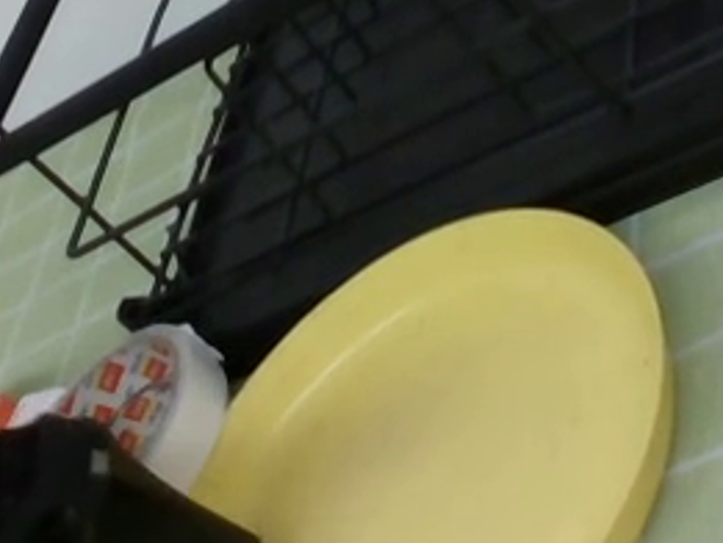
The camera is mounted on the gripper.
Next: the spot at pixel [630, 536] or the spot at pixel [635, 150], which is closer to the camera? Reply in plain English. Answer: Between the spot at pixel [630, 536] and the spot at pixel [635, 150], the one more in the foreground is the spot at pixel [630, 536].
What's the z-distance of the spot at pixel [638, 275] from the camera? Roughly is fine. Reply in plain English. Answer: The spot at pixel [638, 275] appears at a camera distance of 43 cm.
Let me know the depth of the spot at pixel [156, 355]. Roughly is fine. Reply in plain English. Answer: From the viewpoint of this photo, the spot at pixel [156, 355] is 55 cm away.
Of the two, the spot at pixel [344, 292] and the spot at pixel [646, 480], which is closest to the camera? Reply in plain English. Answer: Weighing the spot at pixel [344, 292] against the spot at pixel [646, 480] for camera distance, the nearer is the spot at pixel [646, 480].
